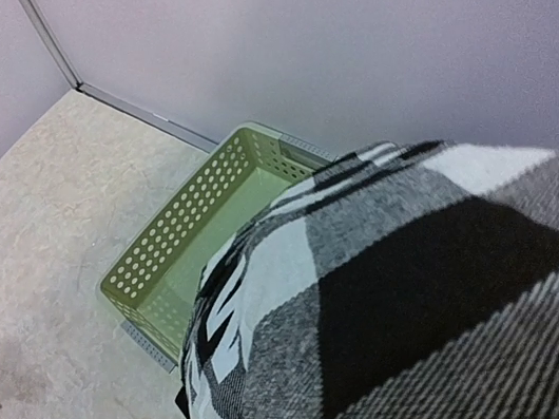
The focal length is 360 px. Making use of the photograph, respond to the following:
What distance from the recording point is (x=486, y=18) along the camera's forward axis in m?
0.184

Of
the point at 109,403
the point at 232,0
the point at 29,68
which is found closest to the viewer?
the point at 232,0

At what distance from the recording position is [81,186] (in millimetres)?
586

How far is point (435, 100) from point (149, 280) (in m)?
0.383

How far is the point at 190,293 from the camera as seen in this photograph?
1.427 feet

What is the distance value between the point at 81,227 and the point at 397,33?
0.532m

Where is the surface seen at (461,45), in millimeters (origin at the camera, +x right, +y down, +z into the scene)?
(127, -115, 213)

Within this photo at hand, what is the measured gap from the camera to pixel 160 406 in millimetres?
363

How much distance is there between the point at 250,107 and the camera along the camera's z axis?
0.444 m

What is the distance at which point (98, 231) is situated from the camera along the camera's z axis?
0.521 meters

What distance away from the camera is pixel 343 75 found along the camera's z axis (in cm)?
30.9

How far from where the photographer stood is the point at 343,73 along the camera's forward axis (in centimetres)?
30.7

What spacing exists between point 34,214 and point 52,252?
12.0cm

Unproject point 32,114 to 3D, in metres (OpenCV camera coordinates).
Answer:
(-0.652, -0.254, 0.775)

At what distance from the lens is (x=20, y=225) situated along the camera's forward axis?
0.564 m

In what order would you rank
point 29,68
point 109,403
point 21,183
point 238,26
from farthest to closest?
point 29,68 → point 21,183 → point 109,403 → point 238,26

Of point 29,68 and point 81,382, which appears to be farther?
point 29,68

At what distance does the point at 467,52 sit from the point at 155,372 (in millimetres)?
452

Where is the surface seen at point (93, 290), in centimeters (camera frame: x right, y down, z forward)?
(-26.9, 11.6, 46.4)

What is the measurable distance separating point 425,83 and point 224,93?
0.914ft

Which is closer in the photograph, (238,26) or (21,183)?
(238,26)

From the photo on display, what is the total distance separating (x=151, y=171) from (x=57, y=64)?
527 mm
